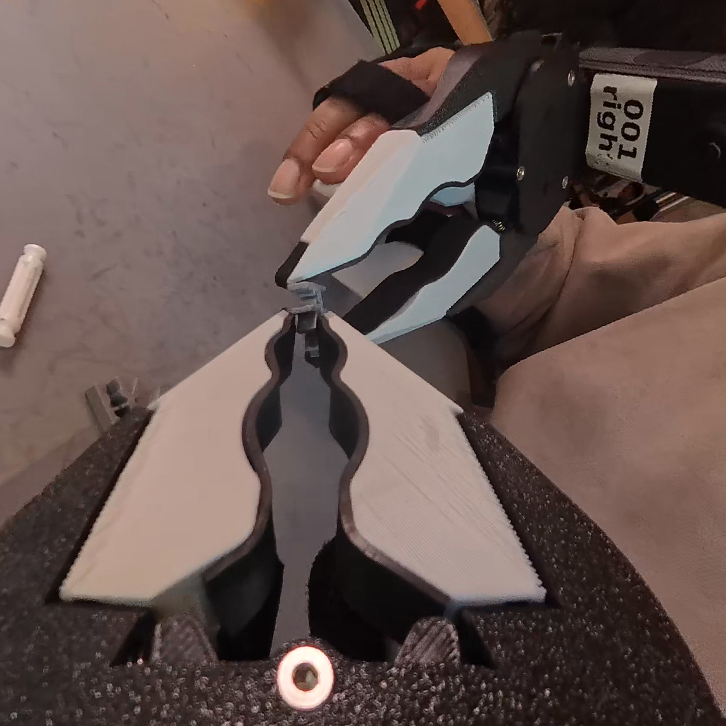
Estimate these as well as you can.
Between pixel [66, 163] and pixel [121, 513], the one that comes first in depth is pixel [121, 513].
Relative to the camera, pixel [433, 125] sits at a depth of 164 mm.
Between pixel [101, 52] and pixel [574, 549], the more distant from the lens is pixel [101, 52].
Measured from the camera, pixel [34, 116] is 158 mm away.
In this image, the depth of pixel [22, 611] is roughly 57 mm.
Going straight from pixel [101, 52] to pixel [574, 549] covers 247 mm.
The direct distance between pixel [22, 611] and pixel [66, 163] works out to 158 mm.
